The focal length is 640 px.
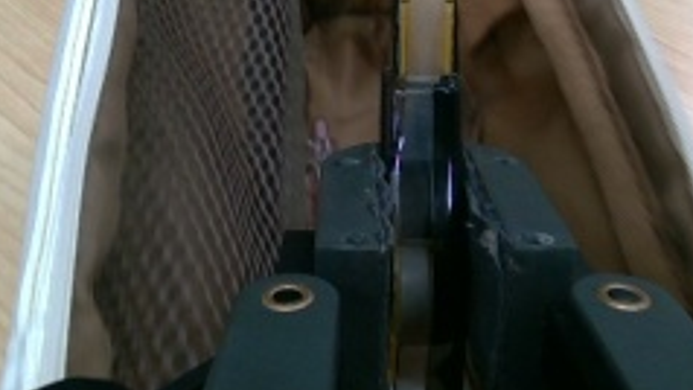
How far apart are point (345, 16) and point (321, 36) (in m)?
0.012

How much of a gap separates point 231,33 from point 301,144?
0.033 meters

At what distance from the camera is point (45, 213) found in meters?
0.103

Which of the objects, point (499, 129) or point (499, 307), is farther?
point (499, 129)

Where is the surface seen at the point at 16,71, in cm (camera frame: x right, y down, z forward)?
(-12.9, -4.8, 24.7)

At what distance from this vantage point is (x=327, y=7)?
0.234 m

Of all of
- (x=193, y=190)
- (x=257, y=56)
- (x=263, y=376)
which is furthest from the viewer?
(x=257, y=56)

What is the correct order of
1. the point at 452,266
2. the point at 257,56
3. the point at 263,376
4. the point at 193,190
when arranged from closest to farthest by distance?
the point at 263,376 → the point at 452,266 → the point at 193,190 → the point at 257,56

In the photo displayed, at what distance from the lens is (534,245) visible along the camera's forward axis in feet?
0.246

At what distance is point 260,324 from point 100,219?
2.10 inches

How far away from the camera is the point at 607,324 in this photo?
0.066 meters

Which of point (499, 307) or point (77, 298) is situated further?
point (77, 298)

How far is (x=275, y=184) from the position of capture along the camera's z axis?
14.8 centimetres

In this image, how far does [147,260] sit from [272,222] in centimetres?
3.3

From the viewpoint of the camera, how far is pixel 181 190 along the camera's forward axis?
0.125 m

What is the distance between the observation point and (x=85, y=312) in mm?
102

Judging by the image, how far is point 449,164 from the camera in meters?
0.096

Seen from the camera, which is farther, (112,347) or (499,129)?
(499,129)

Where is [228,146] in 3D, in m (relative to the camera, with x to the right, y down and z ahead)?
(-0.026, -0.011, 0.141)

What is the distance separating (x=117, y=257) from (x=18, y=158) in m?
0.136

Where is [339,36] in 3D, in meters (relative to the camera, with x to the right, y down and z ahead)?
(-0.003, -0.060, 0.236)

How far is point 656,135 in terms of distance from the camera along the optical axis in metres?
0.099
